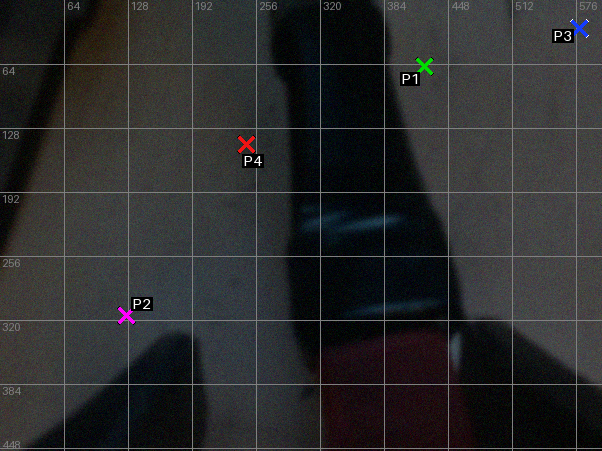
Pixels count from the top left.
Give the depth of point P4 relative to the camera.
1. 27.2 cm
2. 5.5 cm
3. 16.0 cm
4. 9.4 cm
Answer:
1
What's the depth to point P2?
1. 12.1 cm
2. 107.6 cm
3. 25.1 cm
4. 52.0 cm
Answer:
3
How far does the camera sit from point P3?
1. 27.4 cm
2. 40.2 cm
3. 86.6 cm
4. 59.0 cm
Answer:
1
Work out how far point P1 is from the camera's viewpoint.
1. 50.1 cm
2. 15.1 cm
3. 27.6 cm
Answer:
3
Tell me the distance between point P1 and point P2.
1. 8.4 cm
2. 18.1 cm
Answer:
2
